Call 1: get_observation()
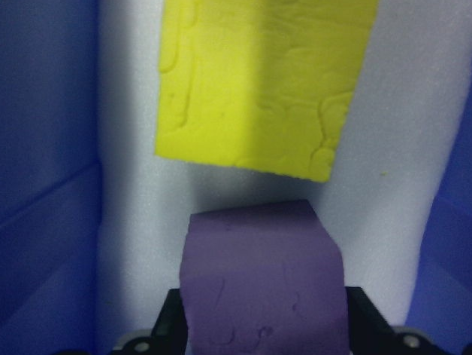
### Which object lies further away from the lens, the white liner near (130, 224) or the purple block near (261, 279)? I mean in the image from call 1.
the white liner

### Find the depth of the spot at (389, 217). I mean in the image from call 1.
18.0 cm

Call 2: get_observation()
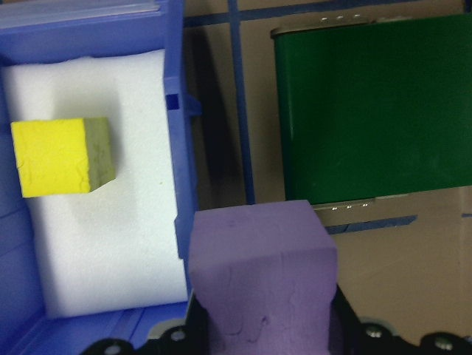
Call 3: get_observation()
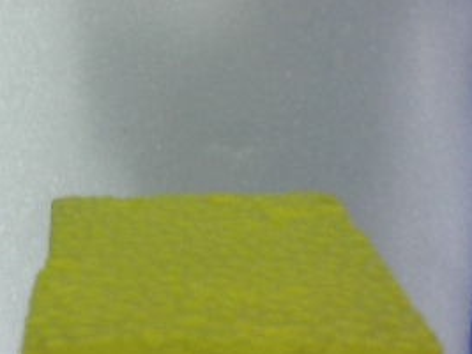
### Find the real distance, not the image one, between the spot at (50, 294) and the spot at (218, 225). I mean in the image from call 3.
3.5 cm

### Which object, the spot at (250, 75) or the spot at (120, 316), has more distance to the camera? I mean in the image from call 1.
the spot at (120, 316)

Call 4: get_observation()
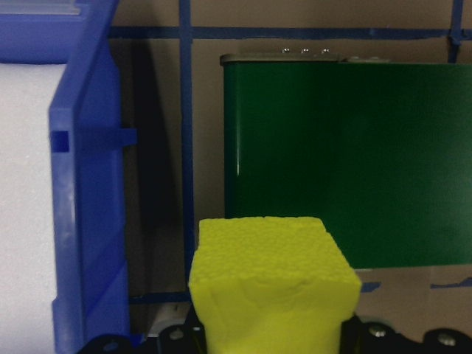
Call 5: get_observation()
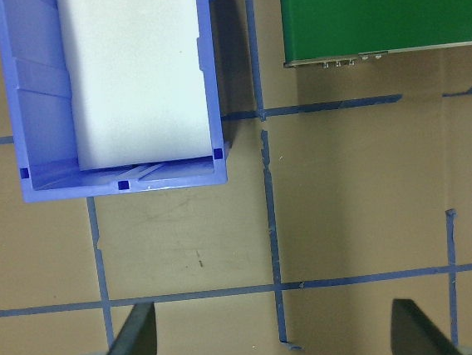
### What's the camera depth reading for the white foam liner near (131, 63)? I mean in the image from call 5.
46.8 cm

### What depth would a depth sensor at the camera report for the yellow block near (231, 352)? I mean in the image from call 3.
11.7 cm

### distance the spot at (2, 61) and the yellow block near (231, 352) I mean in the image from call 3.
13.4 cm

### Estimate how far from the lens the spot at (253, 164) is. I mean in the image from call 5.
51.1 cm

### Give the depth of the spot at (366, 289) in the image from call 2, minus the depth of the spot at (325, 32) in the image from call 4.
10.2 cm

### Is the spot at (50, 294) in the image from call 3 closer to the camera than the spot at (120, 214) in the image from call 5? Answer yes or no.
yes

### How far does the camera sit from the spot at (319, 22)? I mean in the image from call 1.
9.8 cm

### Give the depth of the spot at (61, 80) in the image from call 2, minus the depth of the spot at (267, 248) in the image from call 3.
19.1 cm

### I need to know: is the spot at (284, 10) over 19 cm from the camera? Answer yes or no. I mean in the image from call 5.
yes

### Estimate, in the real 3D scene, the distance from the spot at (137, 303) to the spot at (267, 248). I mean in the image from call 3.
2.7 cm

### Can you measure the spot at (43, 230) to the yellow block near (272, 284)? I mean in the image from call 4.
23.9 cm

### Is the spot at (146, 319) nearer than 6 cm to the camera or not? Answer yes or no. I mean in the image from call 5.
no

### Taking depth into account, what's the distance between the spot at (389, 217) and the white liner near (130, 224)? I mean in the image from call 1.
13.4 cm

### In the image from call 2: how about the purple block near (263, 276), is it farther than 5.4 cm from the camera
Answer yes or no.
yes

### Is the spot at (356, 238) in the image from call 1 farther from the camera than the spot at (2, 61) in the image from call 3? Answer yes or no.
no

